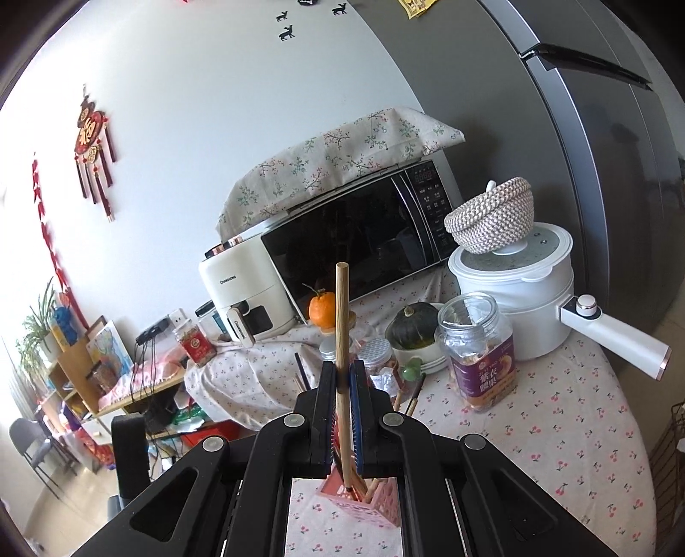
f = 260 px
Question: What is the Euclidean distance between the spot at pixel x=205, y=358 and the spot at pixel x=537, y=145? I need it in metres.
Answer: 1.058

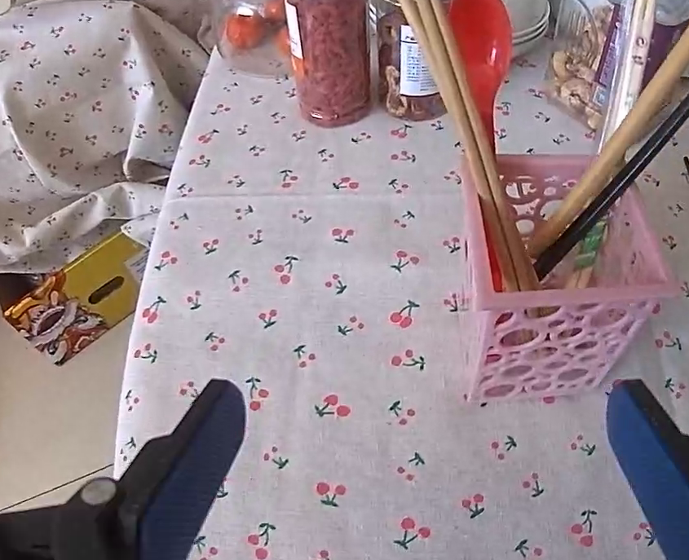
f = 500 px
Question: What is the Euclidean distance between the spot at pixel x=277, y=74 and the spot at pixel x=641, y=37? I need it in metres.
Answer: 0.314

